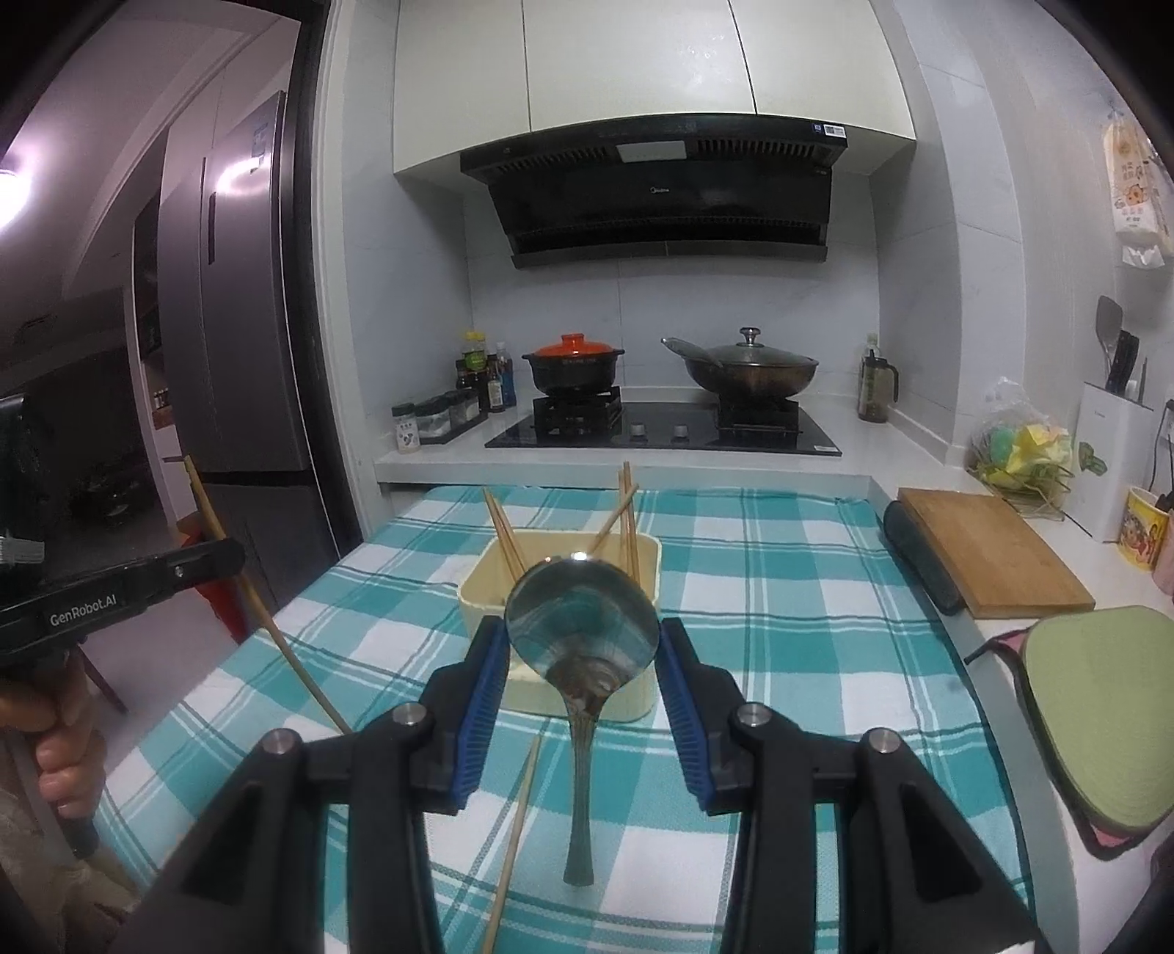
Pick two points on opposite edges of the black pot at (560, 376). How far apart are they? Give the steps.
Physical size ≈ 19.7 cm
Opposite edges: (532, 376), (614, 371)
Size in pixels = √((614 - 532)² + (376 - 371)²) = 82 px
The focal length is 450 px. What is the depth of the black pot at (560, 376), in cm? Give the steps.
Depth = focal length · physical size / size in pixels = 450 · 19.7 / 82 = 108.1 cm
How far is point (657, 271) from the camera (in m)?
1.149
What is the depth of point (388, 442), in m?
1.000
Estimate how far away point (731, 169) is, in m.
0.808
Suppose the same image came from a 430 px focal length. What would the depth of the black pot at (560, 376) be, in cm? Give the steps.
Depth = focal length · physical size / size in pixels = 430 · 19.7 / 82 = 103.3 cm
